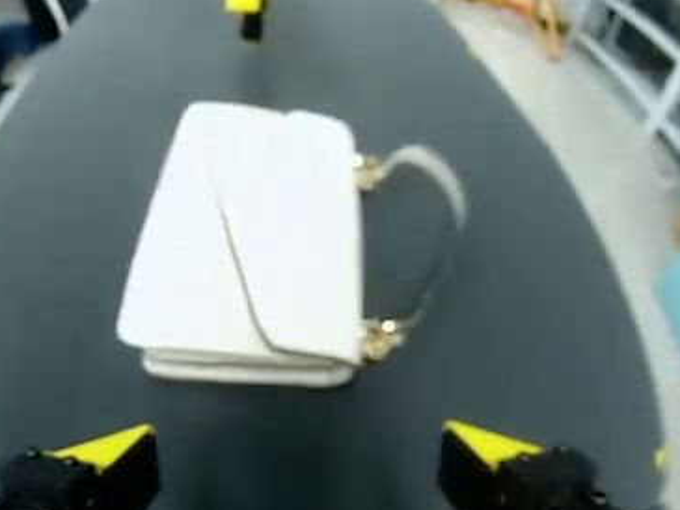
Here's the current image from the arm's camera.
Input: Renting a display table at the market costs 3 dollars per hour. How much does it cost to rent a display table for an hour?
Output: It costs 3 dollars per hour.
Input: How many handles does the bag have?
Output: The bag has one handle.
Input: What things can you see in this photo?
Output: A white handbag with gold-coloured hardware lies on a dark table, with black and yellow gripper parts at the edges.
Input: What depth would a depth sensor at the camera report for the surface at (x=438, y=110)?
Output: About 421 millimeters from the camera.
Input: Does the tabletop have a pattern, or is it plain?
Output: Plain dark grey
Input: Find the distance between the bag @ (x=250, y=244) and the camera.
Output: Roughly 223 millimeters.
